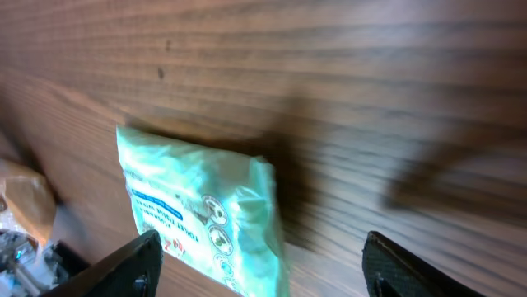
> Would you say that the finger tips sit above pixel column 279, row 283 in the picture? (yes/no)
Yes.
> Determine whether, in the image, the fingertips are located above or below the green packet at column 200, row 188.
Below.
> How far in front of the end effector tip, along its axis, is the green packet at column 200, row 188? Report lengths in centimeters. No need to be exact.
Roughly 3 cm.
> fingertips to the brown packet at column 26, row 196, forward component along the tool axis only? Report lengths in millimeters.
Roughly 200 mm.
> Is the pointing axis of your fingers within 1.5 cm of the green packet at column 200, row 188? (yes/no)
No.
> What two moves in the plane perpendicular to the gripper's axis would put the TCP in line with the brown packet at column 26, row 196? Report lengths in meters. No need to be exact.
0.29 m left, then 0.12 m down.
